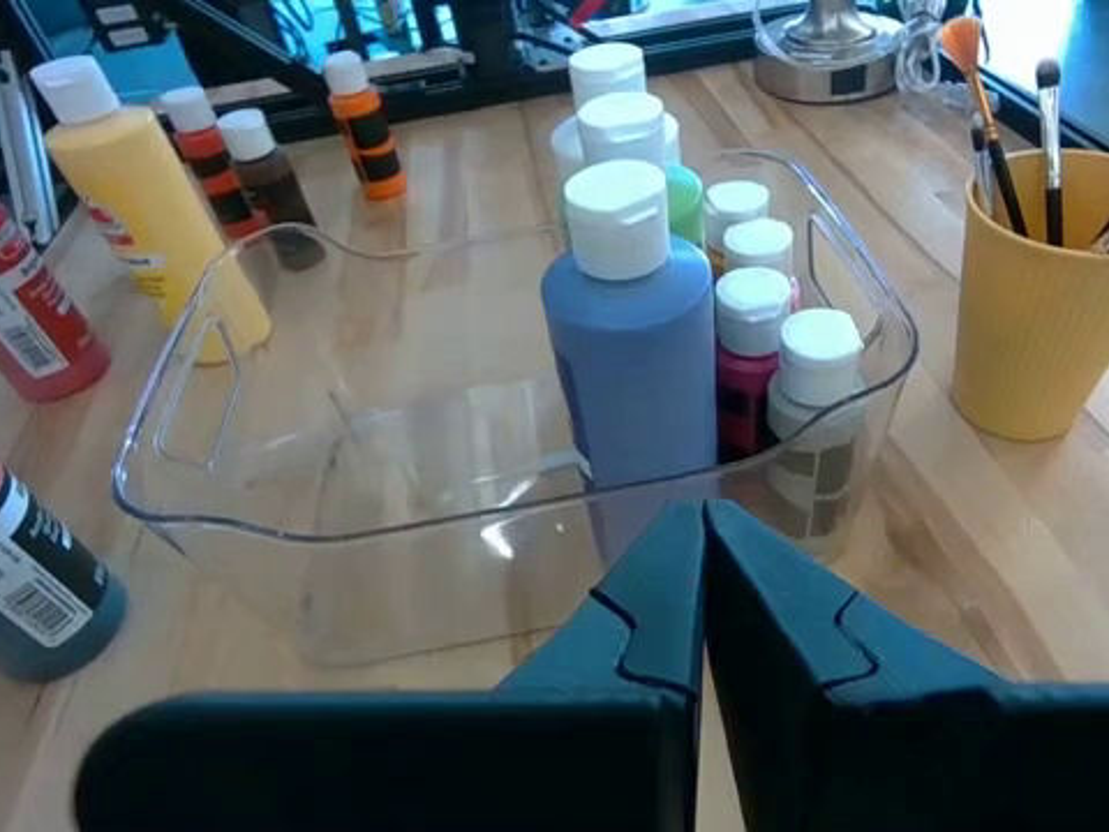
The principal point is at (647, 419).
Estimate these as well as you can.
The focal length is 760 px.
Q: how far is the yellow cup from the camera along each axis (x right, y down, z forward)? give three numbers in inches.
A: 6.0, -1.6, 10.9
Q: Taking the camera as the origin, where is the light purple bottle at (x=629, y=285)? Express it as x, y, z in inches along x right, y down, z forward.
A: -0.2, -1.3, 8.1
